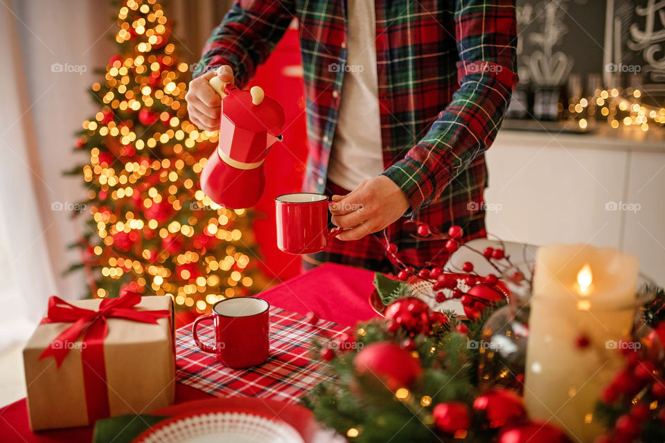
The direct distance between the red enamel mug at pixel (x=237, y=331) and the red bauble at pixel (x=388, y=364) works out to 15 in.
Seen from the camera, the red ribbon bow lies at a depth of 42 in.
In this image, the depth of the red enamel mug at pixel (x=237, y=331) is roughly 47 in.
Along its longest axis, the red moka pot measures 7 in.
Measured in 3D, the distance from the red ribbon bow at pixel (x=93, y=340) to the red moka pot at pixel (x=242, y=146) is 15 in.
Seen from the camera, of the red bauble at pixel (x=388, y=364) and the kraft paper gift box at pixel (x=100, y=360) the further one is the kraft paper gift box.
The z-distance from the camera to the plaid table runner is 47 in.
